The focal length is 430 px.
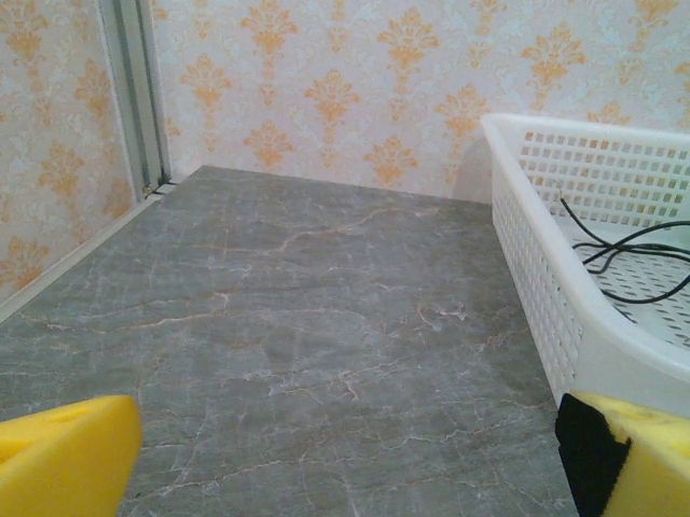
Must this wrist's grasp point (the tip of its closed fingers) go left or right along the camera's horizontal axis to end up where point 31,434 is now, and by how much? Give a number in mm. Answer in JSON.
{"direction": "left", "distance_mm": 55}

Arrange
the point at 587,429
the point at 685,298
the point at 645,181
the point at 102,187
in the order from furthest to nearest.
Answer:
the point at 102,187 → the point at 645,181 → the point at 685,298 → the point at 587,429

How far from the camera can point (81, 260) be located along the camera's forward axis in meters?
0.33

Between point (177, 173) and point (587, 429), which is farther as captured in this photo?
point (177, 173)

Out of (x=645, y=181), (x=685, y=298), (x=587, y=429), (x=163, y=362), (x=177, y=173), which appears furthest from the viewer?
(x=177, y=173)

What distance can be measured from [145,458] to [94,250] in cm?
20.9

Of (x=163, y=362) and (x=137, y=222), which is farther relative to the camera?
(x=137, y=222)

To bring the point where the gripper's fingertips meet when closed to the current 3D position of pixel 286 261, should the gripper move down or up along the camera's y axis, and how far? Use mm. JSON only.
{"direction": "up", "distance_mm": 33}

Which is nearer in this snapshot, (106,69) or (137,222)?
(137,222)

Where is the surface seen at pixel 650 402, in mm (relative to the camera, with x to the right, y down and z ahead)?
(116, 53, 156)

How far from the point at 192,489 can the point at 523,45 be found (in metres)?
0.45

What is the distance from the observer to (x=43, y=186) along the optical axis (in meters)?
0.38

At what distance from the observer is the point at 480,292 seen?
13.33 inches

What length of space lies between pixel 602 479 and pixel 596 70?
447mm

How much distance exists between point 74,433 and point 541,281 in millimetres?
239

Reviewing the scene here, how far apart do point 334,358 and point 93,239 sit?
1.066 feet

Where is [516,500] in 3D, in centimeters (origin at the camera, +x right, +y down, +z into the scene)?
(8.4, 11.4, 19.9)

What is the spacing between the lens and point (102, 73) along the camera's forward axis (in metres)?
0.43

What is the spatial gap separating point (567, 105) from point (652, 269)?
0.18m

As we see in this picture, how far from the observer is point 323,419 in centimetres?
22.8

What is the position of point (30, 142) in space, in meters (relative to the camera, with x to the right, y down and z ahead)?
(-0.265, -0.100, 0.360)

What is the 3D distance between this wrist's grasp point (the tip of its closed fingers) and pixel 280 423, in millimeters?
145

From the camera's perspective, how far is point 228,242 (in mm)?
373

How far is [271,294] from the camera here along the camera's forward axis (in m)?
0.32

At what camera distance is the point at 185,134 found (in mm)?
505

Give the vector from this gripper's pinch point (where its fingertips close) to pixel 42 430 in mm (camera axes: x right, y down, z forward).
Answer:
(-54, -4, -19)

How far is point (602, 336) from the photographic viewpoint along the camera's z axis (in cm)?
14.9
